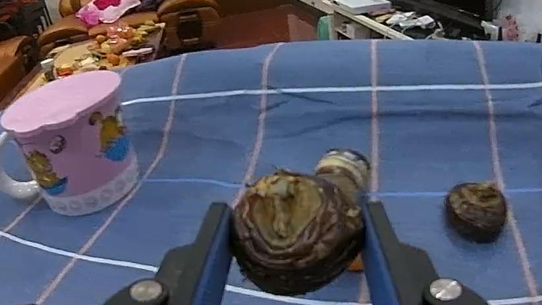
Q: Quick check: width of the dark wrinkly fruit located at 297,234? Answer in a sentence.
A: The real-world width of the dark wrinkly fruit located at 297,234 is close to 3.5 cm.
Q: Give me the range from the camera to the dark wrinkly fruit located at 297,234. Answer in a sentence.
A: In this image, the depth of the dark wrinkly fruit located at 297,234 is roughly 10.2 cm.
